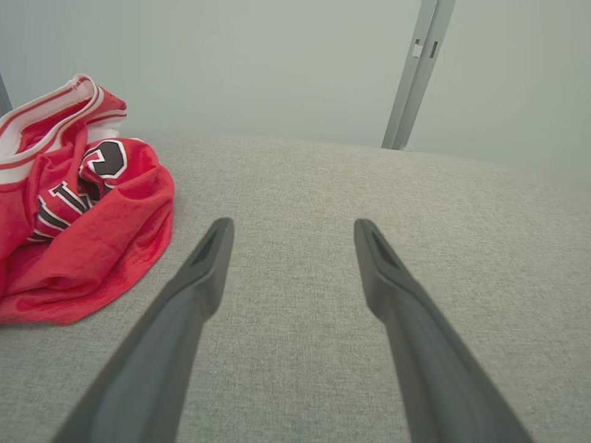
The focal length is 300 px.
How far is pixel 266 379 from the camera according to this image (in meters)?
0.182

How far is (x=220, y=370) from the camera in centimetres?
18.2

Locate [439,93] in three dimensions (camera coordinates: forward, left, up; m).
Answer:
(0.741, -0.357, 0.317)

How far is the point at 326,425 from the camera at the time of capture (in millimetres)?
170

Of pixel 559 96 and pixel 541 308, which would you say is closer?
pixel 541 308

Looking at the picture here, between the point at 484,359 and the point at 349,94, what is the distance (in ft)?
2.161

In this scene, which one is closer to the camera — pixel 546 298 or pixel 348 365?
pixel 348 365

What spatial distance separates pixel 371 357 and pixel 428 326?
0.146 metres

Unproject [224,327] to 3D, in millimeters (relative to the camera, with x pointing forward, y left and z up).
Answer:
(201, 48, -71)

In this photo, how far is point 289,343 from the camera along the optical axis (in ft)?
0.653

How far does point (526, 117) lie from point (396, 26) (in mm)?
429

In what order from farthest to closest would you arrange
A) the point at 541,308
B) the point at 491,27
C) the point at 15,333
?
1. the point at 491,27
2. the point at 541,308
3. the point at 15,333

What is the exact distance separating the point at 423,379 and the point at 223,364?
0.153m

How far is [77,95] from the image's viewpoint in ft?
0.864

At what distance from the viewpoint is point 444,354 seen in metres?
0.063

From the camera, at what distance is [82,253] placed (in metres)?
0.189

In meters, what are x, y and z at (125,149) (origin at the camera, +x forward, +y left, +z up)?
(0.237, 0.139, 0.059)

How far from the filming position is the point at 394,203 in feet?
1.085

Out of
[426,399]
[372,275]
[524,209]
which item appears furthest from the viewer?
[524,209]

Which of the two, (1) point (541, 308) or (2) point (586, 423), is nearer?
(2) point (586, 423)

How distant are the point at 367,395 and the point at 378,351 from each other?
3.0cm

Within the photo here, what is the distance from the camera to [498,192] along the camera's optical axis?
0.383 meters

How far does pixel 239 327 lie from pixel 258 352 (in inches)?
0.84
